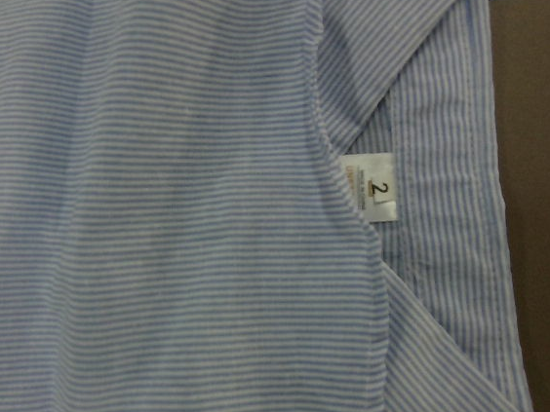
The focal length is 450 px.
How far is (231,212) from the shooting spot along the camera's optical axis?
165mm

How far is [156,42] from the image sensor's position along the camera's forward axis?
165 mm

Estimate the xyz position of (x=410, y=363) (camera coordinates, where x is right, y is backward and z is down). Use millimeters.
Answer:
(45, -153, 53)

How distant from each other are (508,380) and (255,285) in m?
0.09

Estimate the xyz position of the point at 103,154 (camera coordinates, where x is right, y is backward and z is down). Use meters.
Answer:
(-0.063, -0.165, -0.019)

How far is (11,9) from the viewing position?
0.618 ft

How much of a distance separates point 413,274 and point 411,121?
0.186 ft

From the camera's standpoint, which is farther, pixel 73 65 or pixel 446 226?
pixel 73 65

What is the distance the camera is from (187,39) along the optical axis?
0.17 m

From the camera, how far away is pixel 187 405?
0.509 ft

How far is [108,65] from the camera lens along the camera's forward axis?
171mm

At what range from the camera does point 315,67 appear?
0.17 m

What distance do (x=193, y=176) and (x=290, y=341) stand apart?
6.9 cm

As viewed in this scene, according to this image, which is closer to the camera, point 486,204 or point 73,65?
point 486,204

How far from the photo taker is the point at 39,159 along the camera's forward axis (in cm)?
17.9

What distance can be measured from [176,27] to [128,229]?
7.7cm

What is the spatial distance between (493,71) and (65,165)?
0.17 metres

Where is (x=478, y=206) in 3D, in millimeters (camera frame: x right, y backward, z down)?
(72, -162, 0)

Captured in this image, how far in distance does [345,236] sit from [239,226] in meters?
0.04

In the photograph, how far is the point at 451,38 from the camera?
170mm
